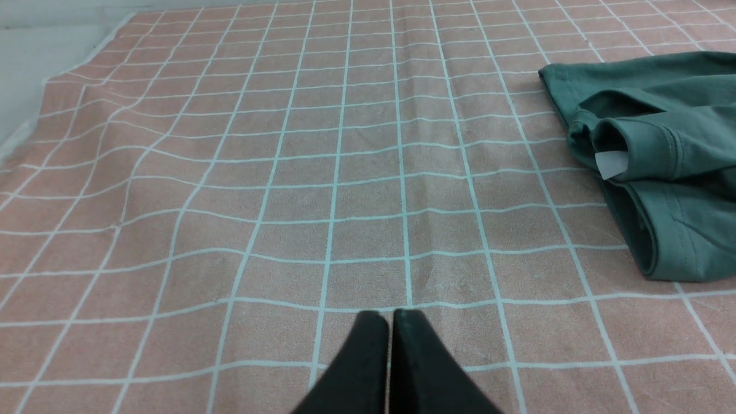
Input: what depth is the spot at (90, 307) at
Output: 12.4 in
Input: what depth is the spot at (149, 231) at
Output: 14.0 in
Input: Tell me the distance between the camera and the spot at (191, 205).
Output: 14.7 in
